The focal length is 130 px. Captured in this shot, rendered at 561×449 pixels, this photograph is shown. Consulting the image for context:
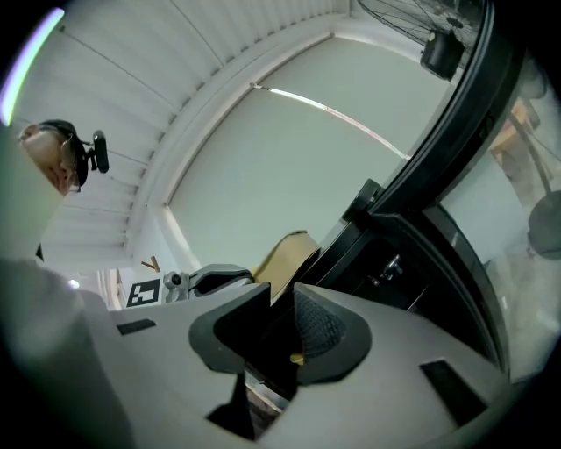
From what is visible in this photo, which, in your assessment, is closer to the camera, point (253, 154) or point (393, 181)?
point (393, 181)

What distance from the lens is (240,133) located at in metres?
1.06

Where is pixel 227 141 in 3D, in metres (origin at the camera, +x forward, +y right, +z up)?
(1.096, -0.511, 0.749)

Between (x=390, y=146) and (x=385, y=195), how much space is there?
1070mm

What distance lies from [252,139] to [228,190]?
0.48m

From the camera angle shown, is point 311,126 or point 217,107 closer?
point 311,126

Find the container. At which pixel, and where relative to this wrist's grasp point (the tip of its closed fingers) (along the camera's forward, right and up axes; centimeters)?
[285, 255], offset (8.9, 1.3, 0.0)

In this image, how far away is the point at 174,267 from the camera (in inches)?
36.46

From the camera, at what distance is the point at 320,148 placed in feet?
2.81

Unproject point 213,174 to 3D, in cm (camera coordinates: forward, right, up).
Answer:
(110.7, -62.7, 43.0)

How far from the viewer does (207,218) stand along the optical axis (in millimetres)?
1086

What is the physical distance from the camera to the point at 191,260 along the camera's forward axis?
1.03m

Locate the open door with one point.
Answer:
(491, 115)

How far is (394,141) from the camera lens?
70.9cm

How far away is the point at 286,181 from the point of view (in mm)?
908

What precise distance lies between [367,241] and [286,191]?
0.80m

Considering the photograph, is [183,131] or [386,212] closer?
[386,212]

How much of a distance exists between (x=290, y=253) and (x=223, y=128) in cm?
150.1

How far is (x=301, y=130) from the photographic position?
90.3cm
